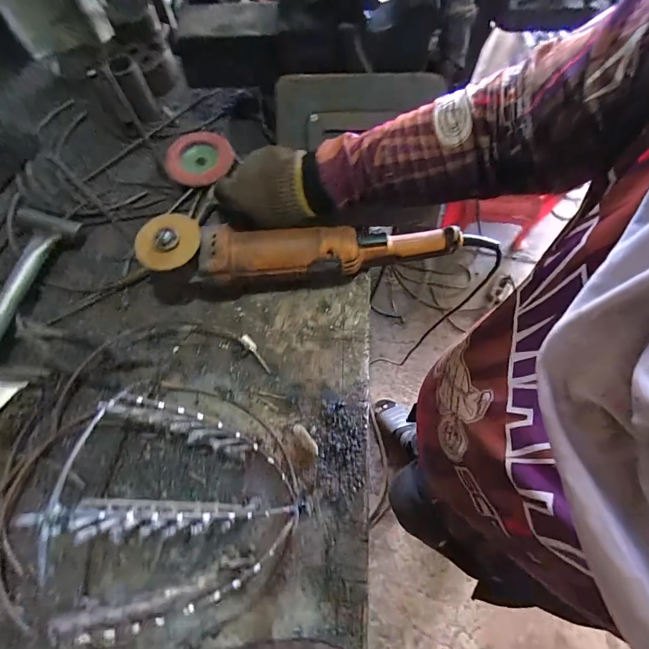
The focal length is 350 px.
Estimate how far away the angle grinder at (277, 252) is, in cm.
43.6
